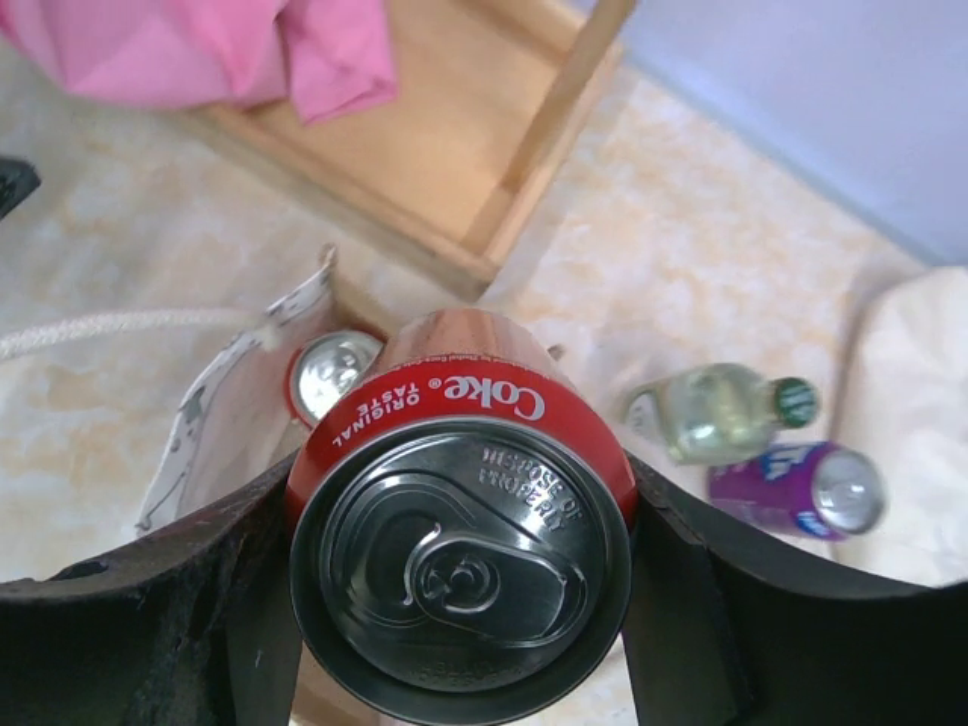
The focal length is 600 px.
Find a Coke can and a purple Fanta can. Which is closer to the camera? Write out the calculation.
Coke can: pixel (462, 498), depth ≈ 9.0 cm
Purple Fanta can: pixel (814, 490), depth ≈ 36.7 cm
Compare the depths: 9.0 < 36.7
Closer to the camera: Coke can
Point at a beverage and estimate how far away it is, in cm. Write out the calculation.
Position in the image: (717, 415)
Opposite edges: (711, 365), (733, 462)
Apparent size = √((733 − 711)² + (462 − 365)²) = 99 px
Real size ≈ 6.0 cm
Depth = focal length × real size ÷ apparent size = 600 × 6.0 ÷ 99 = 36.4 cm
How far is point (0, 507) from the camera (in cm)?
36.2
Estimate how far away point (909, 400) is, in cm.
48.3
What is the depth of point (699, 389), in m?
0.36
